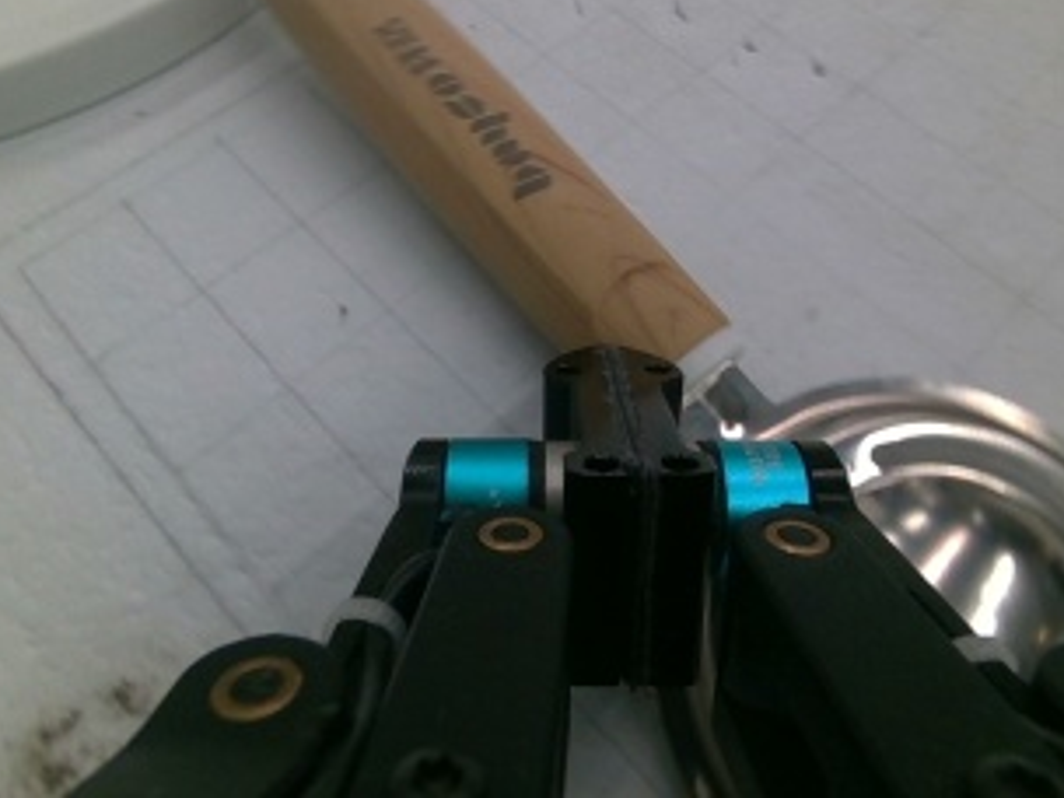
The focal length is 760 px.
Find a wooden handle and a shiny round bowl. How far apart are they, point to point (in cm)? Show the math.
Wooden handle: at (533, 215), depth ≈ 11.4 cm
Shiny round bowl: at (1030, 537), depth ≈ 11.0 cm
Gap across the image ≈ 8.7 cm
Depth gap = 11.4 − 11.0 = 0.4 cm
Total distance = √(gap across the image² + depth gap²) = √(8.7² + 0.4²) = 8.7 cm
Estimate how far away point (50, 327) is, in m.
0.122
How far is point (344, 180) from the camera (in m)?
0.136
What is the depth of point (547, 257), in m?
0.109
